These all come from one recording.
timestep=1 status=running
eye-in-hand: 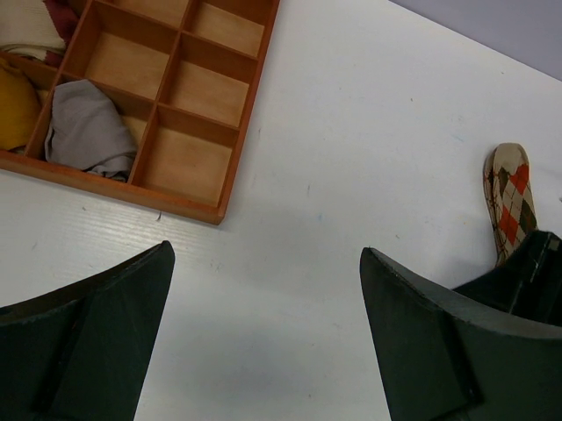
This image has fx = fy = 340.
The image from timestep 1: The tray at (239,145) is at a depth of 13.3in.
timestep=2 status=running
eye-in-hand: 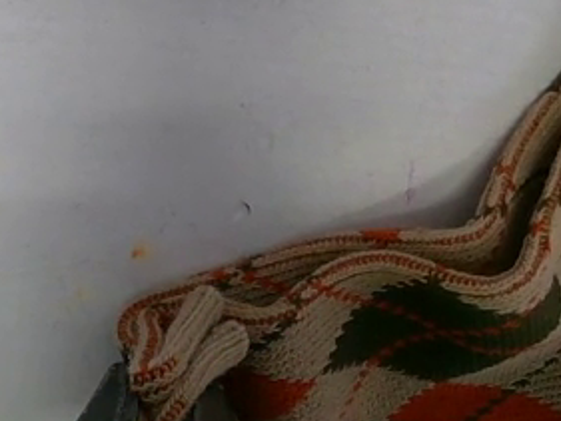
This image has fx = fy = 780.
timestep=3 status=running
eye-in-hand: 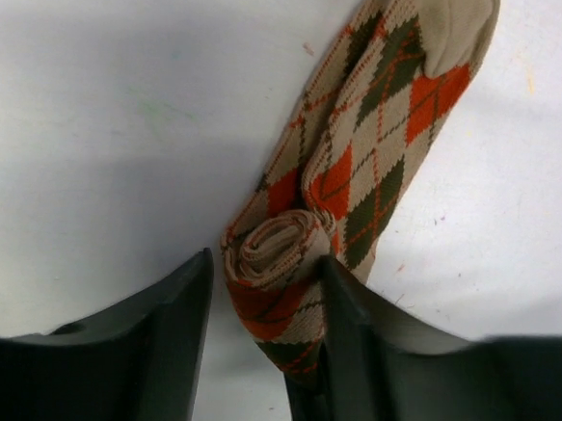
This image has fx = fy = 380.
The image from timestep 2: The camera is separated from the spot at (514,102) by 6.6in.
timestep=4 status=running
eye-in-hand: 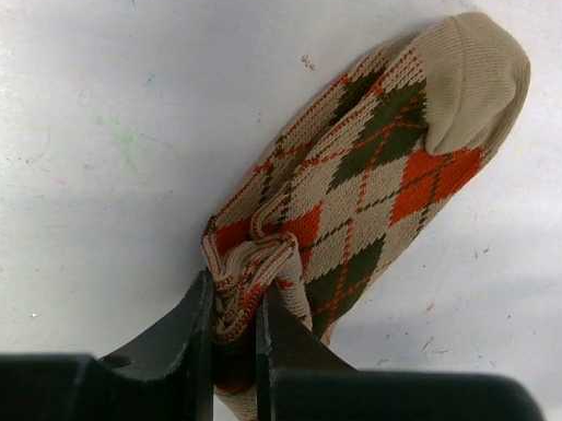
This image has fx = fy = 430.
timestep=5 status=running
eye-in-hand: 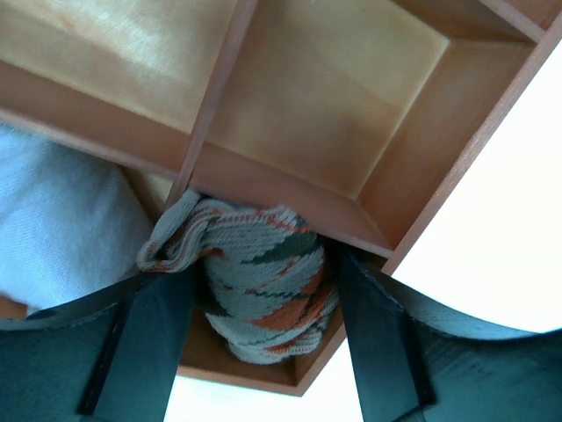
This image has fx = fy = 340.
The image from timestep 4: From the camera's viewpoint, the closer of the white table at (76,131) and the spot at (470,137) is the white table at (76,131).
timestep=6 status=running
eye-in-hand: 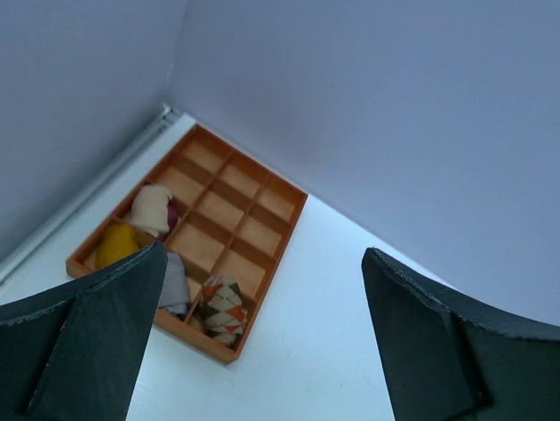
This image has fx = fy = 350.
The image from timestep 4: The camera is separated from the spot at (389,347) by 9.0in.
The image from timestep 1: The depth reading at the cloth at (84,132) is 11.7in.
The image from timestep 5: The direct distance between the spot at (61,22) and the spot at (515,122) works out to 7.8in.
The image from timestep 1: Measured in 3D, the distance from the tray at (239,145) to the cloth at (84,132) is 5.4in.
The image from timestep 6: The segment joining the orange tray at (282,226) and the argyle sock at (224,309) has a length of 8.5in.
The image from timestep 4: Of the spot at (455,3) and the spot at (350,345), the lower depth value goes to the spot at (455,3).
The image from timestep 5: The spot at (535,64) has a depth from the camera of 4.2in.
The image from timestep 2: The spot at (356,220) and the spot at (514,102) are 1.6in apart.
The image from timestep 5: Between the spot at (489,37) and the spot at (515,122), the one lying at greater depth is the spot at (515,122).
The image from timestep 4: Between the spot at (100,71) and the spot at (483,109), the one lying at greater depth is the spot at (483,109).
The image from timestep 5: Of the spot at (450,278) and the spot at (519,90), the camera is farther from the spot at (450,278).
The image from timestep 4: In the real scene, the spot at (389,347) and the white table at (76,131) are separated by 7.3in, point to point.
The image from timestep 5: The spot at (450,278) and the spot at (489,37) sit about 5.5in from each other.
